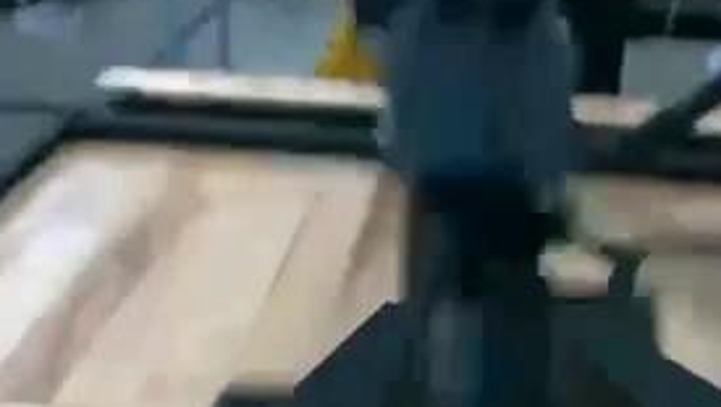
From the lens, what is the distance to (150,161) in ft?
2.512

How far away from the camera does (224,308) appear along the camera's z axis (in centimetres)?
56.6

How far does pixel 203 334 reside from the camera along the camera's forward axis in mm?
544

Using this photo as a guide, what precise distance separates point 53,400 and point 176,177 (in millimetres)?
276

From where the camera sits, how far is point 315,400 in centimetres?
7.8

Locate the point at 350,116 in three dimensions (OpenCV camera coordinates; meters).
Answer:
(-0.009, -0.083, 0.814)

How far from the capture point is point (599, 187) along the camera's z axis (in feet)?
2.317

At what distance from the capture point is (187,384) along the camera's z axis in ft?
1.645

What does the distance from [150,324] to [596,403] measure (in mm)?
497

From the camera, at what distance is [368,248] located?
24.76 inches

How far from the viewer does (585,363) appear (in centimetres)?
8.8

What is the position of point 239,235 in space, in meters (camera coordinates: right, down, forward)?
(-0.090, 0.024, 0.652)

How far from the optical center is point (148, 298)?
580 millimetres

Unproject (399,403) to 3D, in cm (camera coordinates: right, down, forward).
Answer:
(0.4, 1.9, 8.1)
